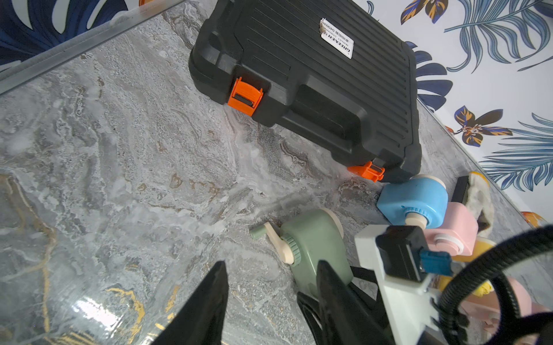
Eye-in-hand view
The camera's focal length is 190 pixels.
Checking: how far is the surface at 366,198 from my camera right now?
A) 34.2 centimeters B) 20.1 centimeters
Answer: A)
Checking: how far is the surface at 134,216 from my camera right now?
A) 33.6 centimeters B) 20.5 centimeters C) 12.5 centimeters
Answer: B)
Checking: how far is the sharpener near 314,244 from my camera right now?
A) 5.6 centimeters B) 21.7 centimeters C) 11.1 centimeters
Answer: B)
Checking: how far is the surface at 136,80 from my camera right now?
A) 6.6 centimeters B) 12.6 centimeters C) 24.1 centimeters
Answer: C)
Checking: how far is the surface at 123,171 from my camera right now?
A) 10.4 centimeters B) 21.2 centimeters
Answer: B)
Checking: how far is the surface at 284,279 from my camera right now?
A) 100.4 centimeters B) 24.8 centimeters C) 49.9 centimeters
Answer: B)
